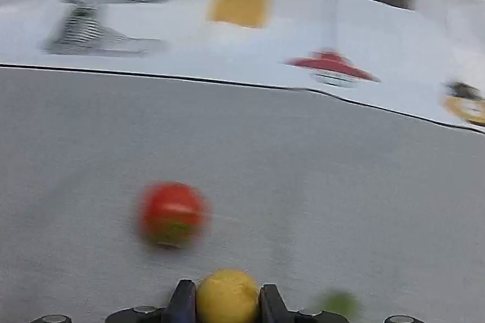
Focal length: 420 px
far object the yellow fruit at (228, 311) vs the red fruit at (172, 220) = red fruit
the white printed cloth at (287, 9)/the grey cloth at (11, 136) closer to camera = grey cloth
the red fruit at (172, 220) → the white printed cloth at (287, 9) length (centimeters) = 33.0
